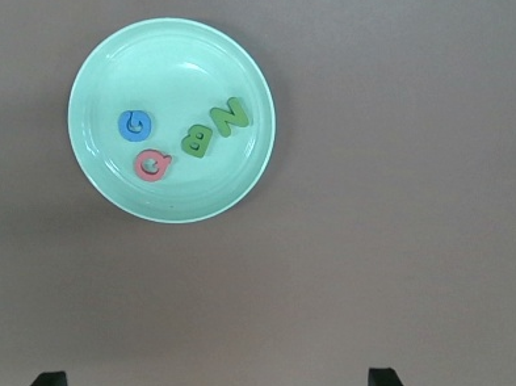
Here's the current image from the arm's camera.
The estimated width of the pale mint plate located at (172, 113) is 198 mm.
